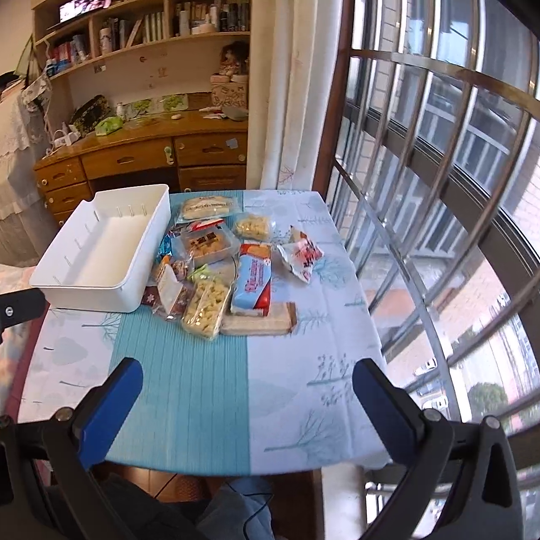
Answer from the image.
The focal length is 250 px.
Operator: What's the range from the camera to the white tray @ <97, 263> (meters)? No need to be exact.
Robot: 0.51
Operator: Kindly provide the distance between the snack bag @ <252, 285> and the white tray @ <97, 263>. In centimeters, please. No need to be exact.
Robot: 37
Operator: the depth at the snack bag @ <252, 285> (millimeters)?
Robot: 409
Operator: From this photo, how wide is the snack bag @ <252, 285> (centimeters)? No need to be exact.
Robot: 6
